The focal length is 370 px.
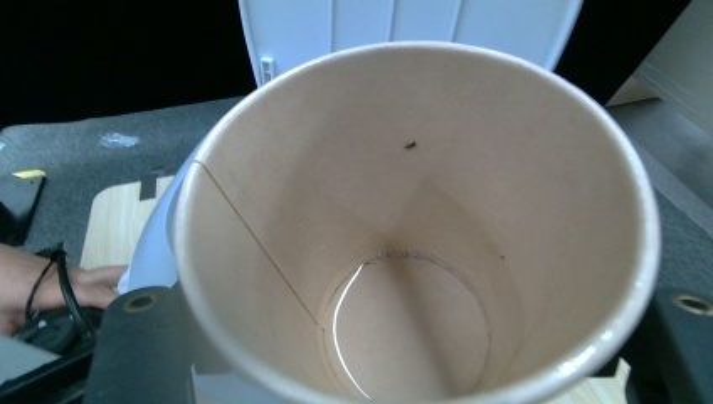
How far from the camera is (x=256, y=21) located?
20.7 cm

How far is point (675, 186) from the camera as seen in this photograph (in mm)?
1466

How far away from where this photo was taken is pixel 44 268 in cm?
31.5

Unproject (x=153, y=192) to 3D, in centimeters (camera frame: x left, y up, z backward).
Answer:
(28.1, 1.2, -50.6)

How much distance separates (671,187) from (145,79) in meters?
2.05

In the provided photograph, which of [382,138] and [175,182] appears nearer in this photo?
[382,138]

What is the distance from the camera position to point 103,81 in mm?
1243

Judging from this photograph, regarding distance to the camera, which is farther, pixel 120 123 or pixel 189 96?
pixel 120 123

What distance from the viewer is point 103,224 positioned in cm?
47.4

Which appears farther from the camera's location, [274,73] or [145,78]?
[145,78]

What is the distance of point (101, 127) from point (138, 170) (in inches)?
13.41

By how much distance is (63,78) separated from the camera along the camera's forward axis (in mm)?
1197

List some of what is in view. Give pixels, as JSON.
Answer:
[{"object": "cup", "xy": [404, 219]}]

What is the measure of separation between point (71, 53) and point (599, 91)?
1.69 m

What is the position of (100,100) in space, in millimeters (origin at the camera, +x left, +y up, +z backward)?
(917, 363, -1300)

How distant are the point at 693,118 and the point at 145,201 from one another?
5.811 feet

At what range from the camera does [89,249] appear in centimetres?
45.1

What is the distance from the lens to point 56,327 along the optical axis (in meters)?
0.28
